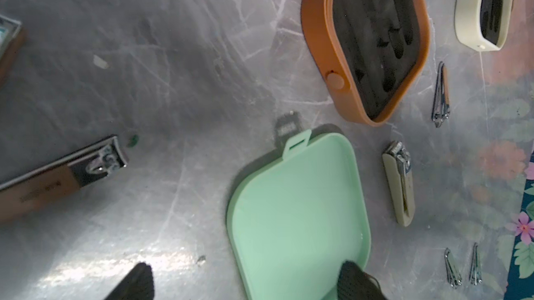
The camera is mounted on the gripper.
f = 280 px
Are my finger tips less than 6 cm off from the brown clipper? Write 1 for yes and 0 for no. 0
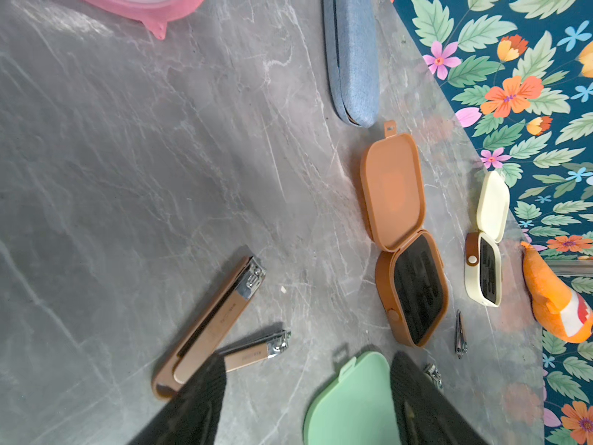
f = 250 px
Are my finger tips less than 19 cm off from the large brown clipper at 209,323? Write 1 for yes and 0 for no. 1
